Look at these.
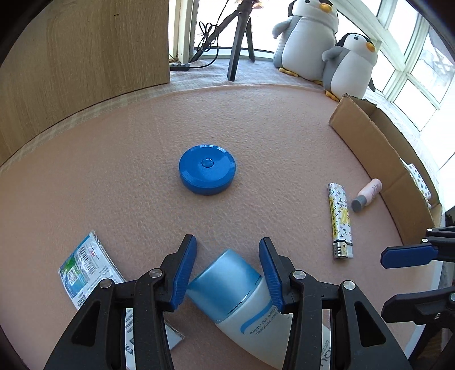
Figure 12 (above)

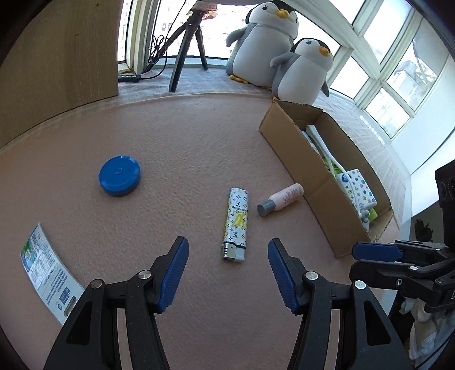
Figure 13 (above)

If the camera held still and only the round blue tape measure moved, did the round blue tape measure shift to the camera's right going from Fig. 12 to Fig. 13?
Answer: no
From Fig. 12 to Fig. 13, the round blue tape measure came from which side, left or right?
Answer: right
